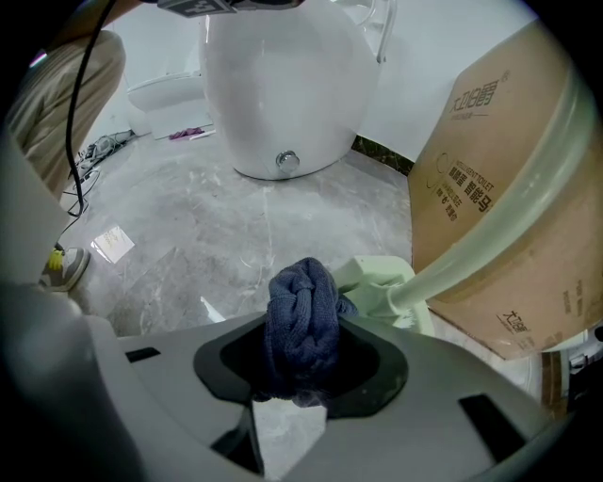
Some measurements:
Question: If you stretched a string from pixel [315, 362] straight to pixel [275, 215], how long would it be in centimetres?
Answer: 26 centimetres

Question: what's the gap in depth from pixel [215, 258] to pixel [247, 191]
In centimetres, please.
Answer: 12 centimetres

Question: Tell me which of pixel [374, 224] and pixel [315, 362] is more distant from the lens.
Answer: pixel [374, 224]

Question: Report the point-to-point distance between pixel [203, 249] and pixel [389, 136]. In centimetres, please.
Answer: 96 centimetres

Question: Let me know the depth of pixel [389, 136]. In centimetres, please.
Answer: 60 centimetres

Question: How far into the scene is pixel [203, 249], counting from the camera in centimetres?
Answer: 21 centimetres

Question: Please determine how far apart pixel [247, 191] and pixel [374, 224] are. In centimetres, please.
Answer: 32 centimetres

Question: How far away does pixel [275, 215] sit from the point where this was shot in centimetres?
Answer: 29 centimetres

